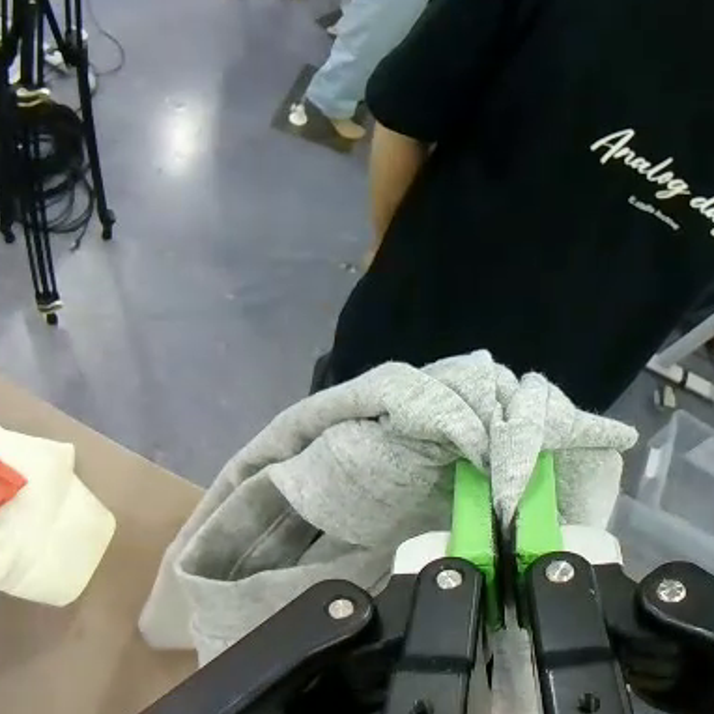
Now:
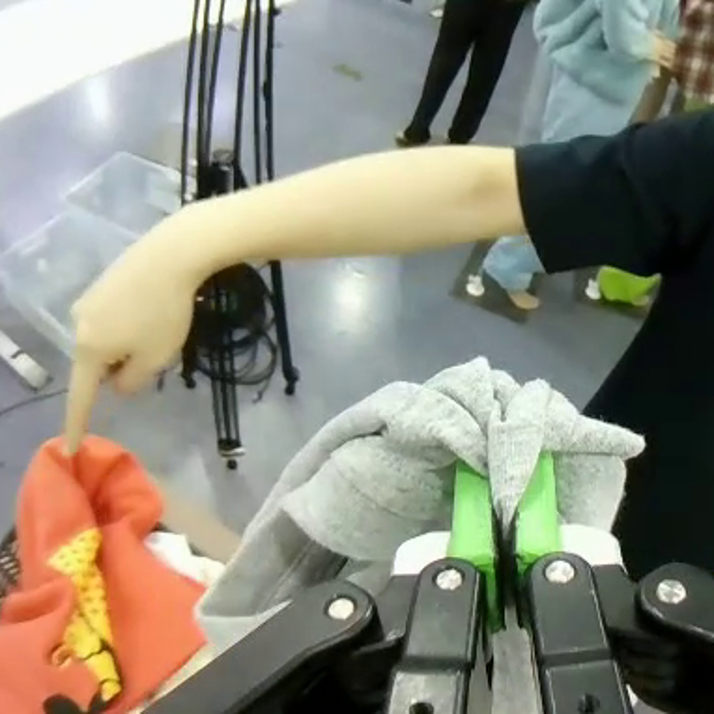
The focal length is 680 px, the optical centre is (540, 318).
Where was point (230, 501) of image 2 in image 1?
[52, 359]
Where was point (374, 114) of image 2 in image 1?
out of view
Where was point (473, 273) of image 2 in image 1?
[296, 102]
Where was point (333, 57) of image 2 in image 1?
out of view
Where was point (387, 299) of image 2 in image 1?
[208, 133]
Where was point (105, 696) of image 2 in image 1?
out of view
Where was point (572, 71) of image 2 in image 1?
out of view
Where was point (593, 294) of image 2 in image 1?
hidden
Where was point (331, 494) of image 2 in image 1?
moved
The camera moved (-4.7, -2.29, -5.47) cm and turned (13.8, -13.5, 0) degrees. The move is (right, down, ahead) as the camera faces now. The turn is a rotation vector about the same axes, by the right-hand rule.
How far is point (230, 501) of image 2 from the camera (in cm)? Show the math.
Match in image 1: (52, 359)
Lens distortion: too large to triangulate
Estimated depth ≈ 156.0 cm
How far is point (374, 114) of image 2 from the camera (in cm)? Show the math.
Match in image 1: out of view, so can't triangulate
Estimated depth ≈ 302.9 cm
